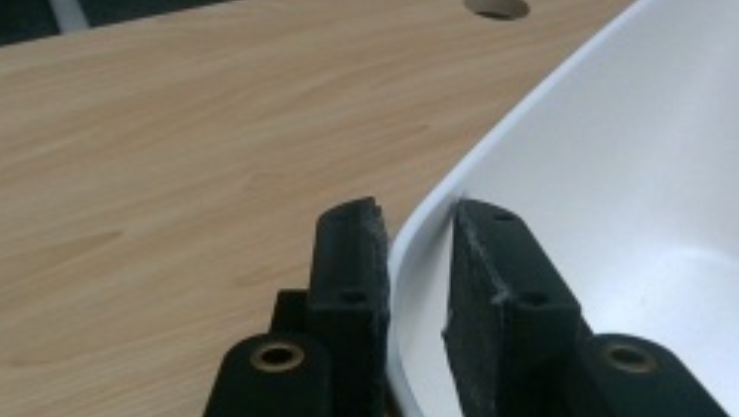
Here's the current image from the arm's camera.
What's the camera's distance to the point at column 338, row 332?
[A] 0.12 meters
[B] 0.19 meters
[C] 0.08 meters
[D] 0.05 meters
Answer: [C] 0.08 meters
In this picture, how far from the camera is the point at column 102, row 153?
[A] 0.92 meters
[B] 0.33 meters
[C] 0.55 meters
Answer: [B] 0.33 meters
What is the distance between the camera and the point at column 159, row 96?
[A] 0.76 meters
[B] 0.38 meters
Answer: [B] 0.38 meters
